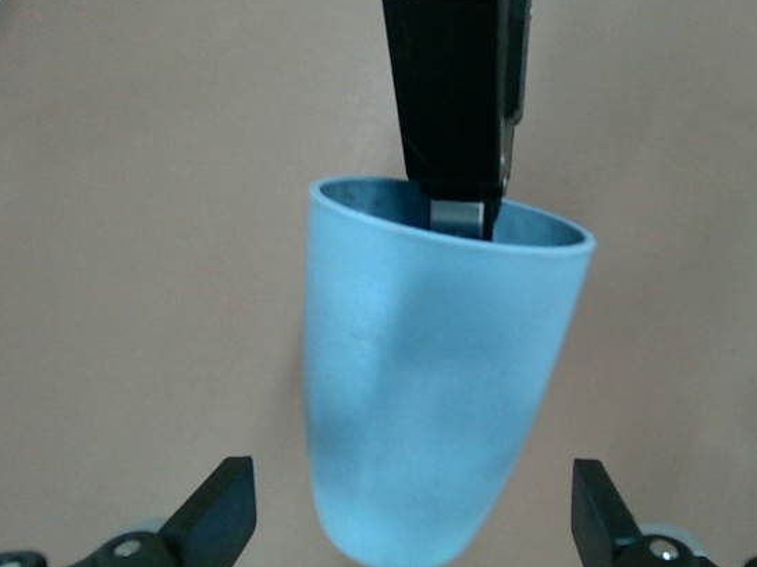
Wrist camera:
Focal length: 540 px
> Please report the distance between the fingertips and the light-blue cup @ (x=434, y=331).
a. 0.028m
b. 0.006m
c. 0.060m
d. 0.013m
c
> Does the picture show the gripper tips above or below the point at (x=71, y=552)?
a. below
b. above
b
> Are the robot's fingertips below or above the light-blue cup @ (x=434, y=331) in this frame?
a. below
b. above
a
